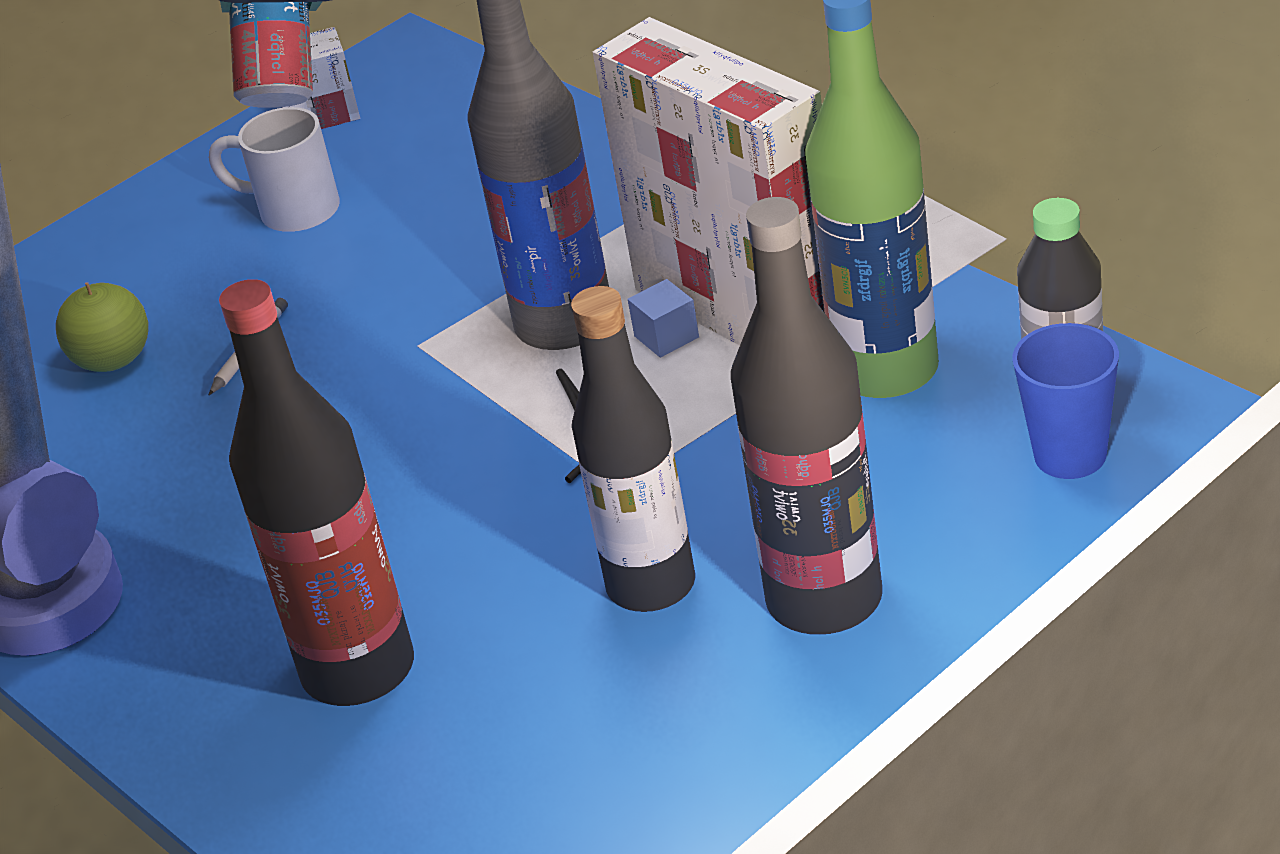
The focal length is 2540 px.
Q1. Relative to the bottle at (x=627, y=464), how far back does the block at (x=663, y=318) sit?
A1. 0.26 metres

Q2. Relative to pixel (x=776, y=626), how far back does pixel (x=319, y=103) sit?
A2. 0.52 metres

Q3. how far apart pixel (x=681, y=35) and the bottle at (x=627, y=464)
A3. 0.37 metres

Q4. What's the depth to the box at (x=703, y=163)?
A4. 1.75 metres

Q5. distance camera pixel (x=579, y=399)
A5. 1.57 metres

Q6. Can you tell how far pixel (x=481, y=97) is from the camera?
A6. 1.76 metres

